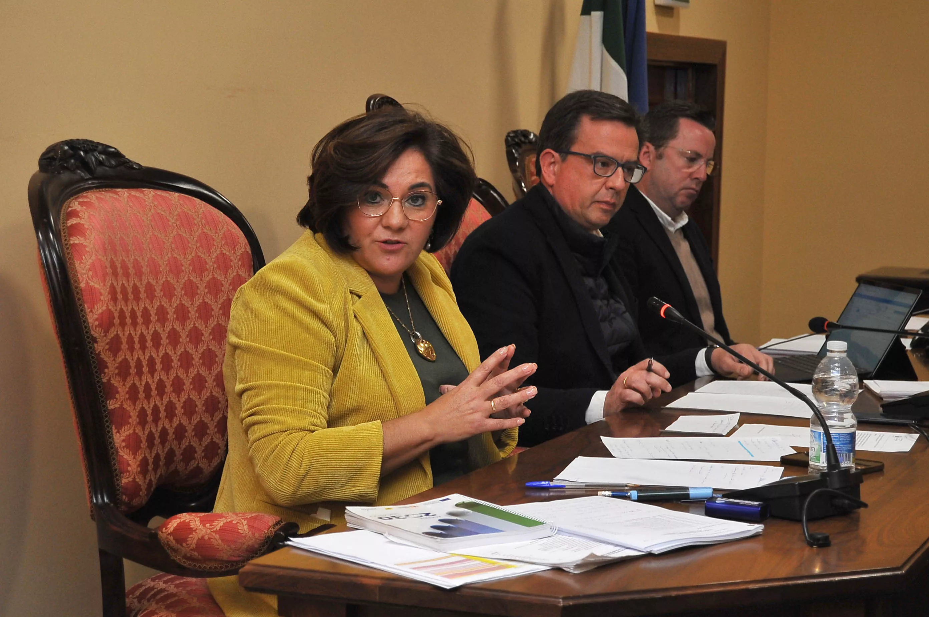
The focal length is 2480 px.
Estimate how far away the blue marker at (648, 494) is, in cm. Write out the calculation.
Edges: (598, 494), (713, 494)
True span parallel to the image plane ~ 14.4 cm
Span in the image = 713 - 598 = 115 px
Depth = focal length * true span / span in the image = 2480 * 14.4 / 115 = 310.5 cm
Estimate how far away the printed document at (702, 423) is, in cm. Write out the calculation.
Edges: (666, 428), (736, 424)
True span parallel to the image plane ~ 10.3 cm
Span in the image = sqrt((736 - 666)**2 + (428 - 424)**2) = 70 px
Depth = focal length * true span / span in the image = 2480 * 10.3 / 70 = 364.9 cm
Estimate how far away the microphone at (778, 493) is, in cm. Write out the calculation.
Edges: (669, 305), (814, 547)
True span parallel to the image plane ~ 34.9 cm
Span in the image = sqrt((814 - 669)**2 + (547 - 305)**2) = 282 px
Depth = focal length * true span / span in the image = 2480 * 34.9 / 282 = 306.9 cm
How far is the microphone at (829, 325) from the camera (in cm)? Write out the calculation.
Edges: (808, 325), (928, 332)
True span parallel to the image plane ~ 18.9 cm
Span in the image = sqrt((928 - 808)**2 + (332 - 325)**2) = 120 px
Depth = focal length * true span / span in the image = 2480 * 18.9 / 120 = 390.6 cm
